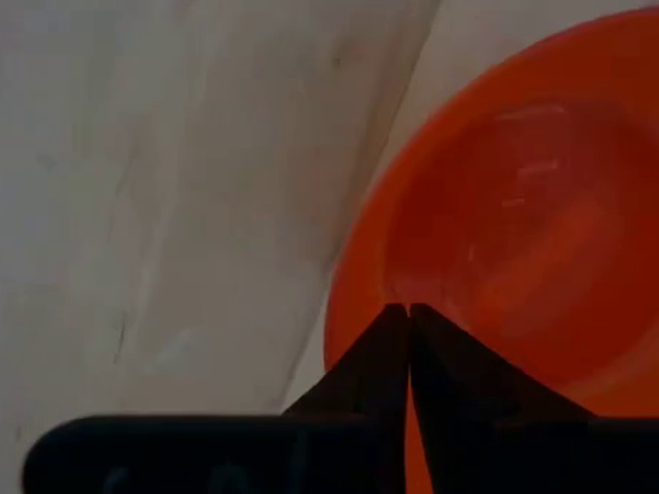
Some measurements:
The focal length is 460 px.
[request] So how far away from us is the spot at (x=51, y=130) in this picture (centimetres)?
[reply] 11.5 cm
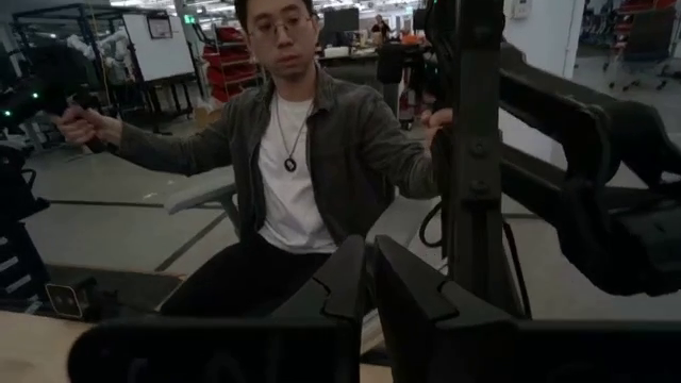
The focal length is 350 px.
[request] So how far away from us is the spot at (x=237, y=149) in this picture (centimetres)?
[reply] 86.6 cm
